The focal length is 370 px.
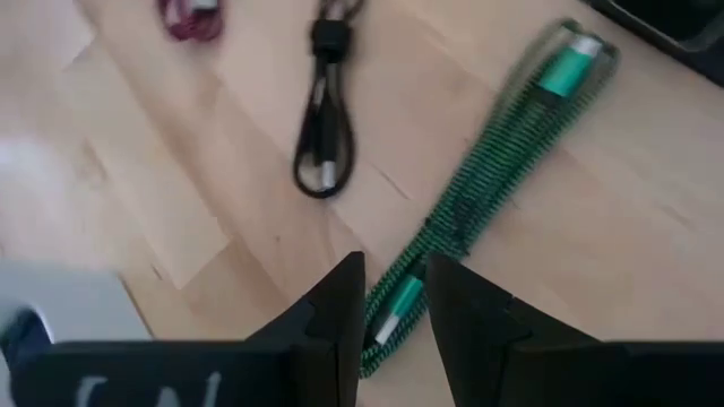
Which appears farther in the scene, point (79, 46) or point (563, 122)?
point (79, 46)

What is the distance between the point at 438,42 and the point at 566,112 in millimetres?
69

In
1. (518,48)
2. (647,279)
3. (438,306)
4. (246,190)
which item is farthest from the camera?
(246,190)

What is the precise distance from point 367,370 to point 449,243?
2.44 inches

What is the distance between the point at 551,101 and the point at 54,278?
0.260 m

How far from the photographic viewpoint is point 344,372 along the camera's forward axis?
2.65 inches

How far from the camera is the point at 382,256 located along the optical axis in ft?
0.539

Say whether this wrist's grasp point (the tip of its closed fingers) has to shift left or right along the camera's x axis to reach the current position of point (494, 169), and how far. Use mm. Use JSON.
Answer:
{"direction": "right", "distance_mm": 42}

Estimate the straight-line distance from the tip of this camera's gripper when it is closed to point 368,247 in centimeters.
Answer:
5.8

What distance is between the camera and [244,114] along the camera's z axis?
19.8 cm

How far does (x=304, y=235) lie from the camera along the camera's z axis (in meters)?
0.176

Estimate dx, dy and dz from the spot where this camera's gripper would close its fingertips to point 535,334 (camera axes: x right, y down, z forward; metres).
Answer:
(0.018, 0.002, -0.049)

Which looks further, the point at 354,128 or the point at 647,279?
the point at 354,128

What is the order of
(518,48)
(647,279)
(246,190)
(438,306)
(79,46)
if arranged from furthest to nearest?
(79,46), (246,190), (518,48), (647,279), (438,306)

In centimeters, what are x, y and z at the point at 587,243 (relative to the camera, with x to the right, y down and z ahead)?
(8.8, 1.5, 14.4)

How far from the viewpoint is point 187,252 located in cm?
19.2

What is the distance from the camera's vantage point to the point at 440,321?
0.092 metres

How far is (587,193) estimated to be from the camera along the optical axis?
14.7cm

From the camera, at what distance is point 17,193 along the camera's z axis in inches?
9.23

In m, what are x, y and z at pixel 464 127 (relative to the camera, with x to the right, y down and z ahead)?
(0.045, -0.036, 0.165)

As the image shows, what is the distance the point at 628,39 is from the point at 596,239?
0.284 ft

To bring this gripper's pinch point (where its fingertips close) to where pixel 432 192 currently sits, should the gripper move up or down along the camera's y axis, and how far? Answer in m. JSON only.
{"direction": "up", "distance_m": 0.025}

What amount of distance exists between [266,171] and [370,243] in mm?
67

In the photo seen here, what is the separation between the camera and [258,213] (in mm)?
185

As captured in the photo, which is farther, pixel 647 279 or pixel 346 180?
pixel 346 180

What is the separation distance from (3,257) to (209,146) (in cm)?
15.7

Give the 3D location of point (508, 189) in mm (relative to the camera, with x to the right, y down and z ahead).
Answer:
(58, -7, 147)
